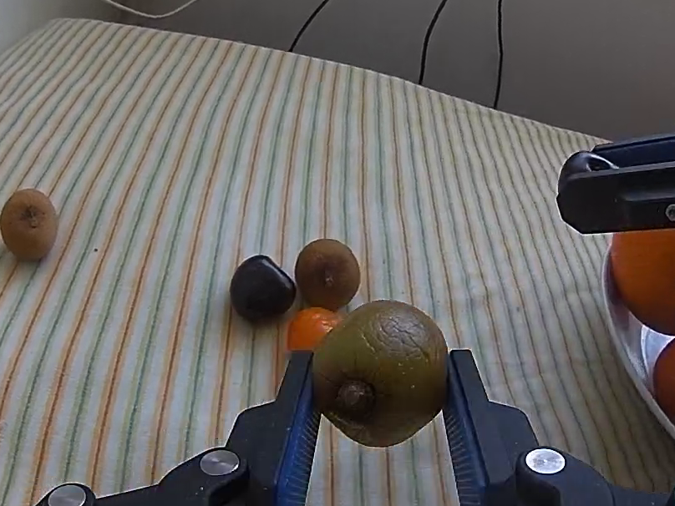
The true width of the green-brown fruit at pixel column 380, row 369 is 2.9 cm.
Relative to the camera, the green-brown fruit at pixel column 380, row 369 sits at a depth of 10.4 cm.
